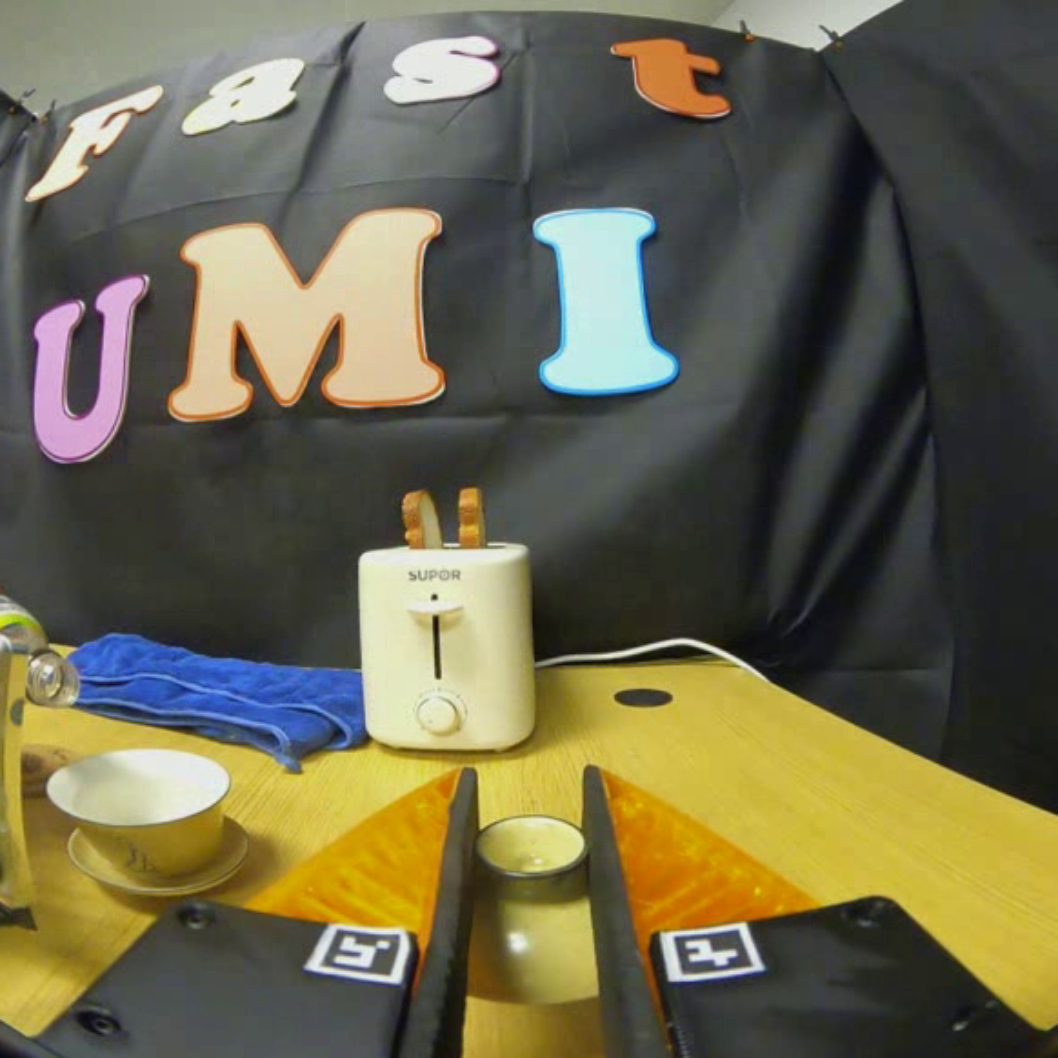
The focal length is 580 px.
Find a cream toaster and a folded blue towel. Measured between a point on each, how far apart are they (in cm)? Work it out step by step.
Cream toaster: at (444, 644), depth ≈ 42.0 cm
Folded blue towel: at (208, 698), depth ≈ 43.4 cm
Difference in the image plane ≈ 23.1 cm
Depth difference = 43.4 - 42.0 = 1.4 cm
Straight-line distance = sqrt(difference in the image plane^2 + depth difference^2) = sqrt(23.1^2 + 1.4^2) = 23.1 cm
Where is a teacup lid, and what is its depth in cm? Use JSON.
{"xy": [531, 889], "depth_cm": 9.7}
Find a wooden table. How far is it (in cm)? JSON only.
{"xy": [862, 817], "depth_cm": 26.3}
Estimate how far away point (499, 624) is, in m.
0.426
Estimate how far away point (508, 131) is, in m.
0.766
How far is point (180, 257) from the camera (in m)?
0.732
